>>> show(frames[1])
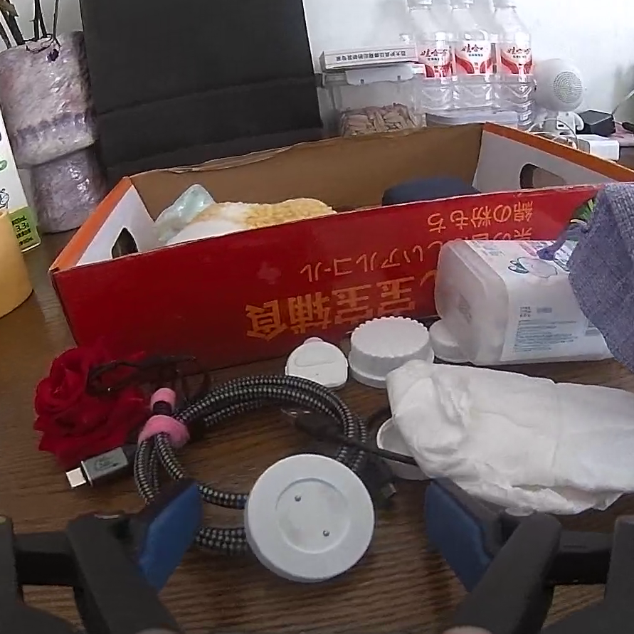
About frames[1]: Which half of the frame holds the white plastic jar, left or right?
right
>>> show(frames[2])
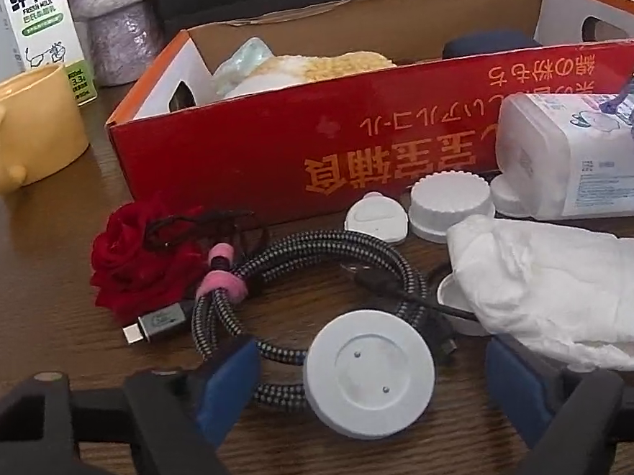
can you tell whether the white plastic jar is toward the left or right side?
right
